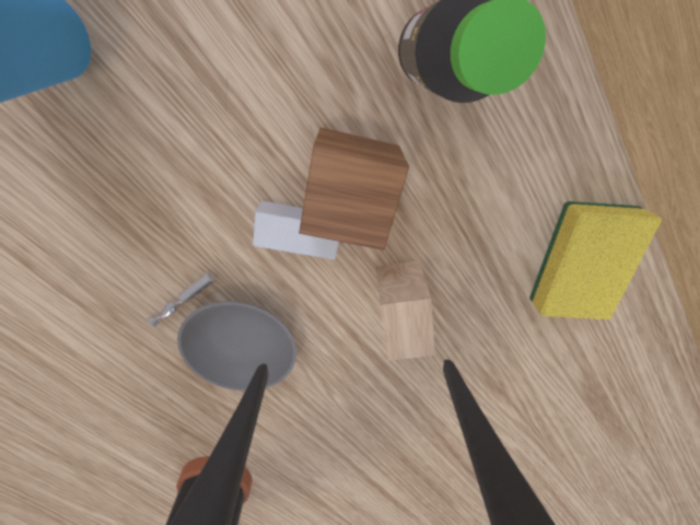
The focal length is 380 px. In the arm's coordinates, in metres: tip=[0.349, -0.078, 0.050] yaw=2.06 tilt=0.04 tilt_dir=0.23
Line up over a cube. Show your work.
Cube: pixel (352, 189)
Where the gripper would land: (353, 199)
Error right in the picture ~ 0.000 m
Error up in the picture ~ 0.007 m
Picture right, in the arm's axes = (cos(yaw), sin(yaw)) = (cos(2.06), sin(2.06)) = (-0.470, 0.883)
Picture up, in the arm's axes = (-sin(yaw), cos(yaw)) = (-0.883, -0.470)
Move = error right * picture right + error up * picture up = 0.000 * (-0.470, 0.883) + 0.007 * (-0.883, -0.470) = (-0.006, -0.003) m
Target = tip + move = (0.349, -0.078) + (-0.006, -0.003) = (0.343, -0.081) m
Distance to move = sqrt((-0.006)**2 + (-0.003)**2) = 0.007 m
Lined up before moving (within 0.02 m)? 0.007 < 0.02, so yes
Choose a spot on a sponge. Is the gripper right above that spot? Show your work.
Sponge: pixel (592, 259)
Where the gripper would land: (353, 199)
Error right in the picture ~ 0.185 m
Error up in the picture ~ -0.065 m
Picture right, in the arm's axes = (cos(yaw), sin(yaw)) = (cos(2.06), sin(2.06)) = (-0.470, 0.883)
Picture up, in the arm's axes = (-sin(yaw), cos(yaw)) = (-0.883, -0.470)
Move = error right * picture right + error up * picture up = 0.185 * (-0.470, 0.883) + (-0.065) * (-0.883, -0.470) = (-0.030, 0.194) m
Target = tip + move = (0.349, -0.078) + (-0.030, 0.194) = (0.319, 0.116) m
Distance to move = sqrt((-0.030)**2 + 0.194**2) = 0.196 m
Lined up (within 0.02 m)? 0.196 >= 0.02, so no
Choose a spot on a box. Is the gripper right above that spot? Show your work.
Box: pixel (283, 232)
Where the gripper would land: (353, 199)
Error right in the picture ~ -0.053 m
Error up in the picture ~ -0.038 m
Picture right, in the arm's axes = (cos(yaw), sin(yaw)) = (cos(2.06), sin(2.06)) = (-0.470, 0.883)
Picture up, in the arm's axes = (-sin(yaw), cos(yaw)) = (-0.883, -0.470)
Move = error right * picture right + error up * picture up = -0.053 * (-0.470, 0.883) + (-0.038) * (-0.883, -0.470) = (0.058, -0.029) m
Target = tip + move = (0.349, -0.078) + (0.058, -0.029) = (0.407, -0.107) m
Distance to move = sqrt(0.058**2 + (-0.029)**2) = 0.065 m
Lined up (within 0.02 m)? 0.065 >= 0.02, so no
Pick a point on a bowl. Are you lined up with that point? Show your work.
Bowl: pixel (235, 343)
Where the gripper would land: (353, 199)
Error right in the picture ~ -0.117 m
Error up in the picture ~ -0.165 m
Picture right, in the arm's axes = (cos(yaw), sin(yaw)) = (cos(2.06), sin(2.06)) = (-0.470, 0.883)
Picture up, in the arm's axes = (-sin(yaw), cos(yaw)) = (-0.883, -0.470)
Move = error right * picture right + error up * picture up = -0.117 * (-0.470, 0.883) + (-0.165) * (-0.883, -0.470) = (0.201, -0.026) m
Target = tip + move = (0.349, -0.078) + (0.201, -0.026) = (0.550, -0.104) m
Distance to move = sqrt(0.201**2 + (-0.026)**2) = 0.203 m
Lined up (within 0.02 m)? 0.203 >= 0.02, so no
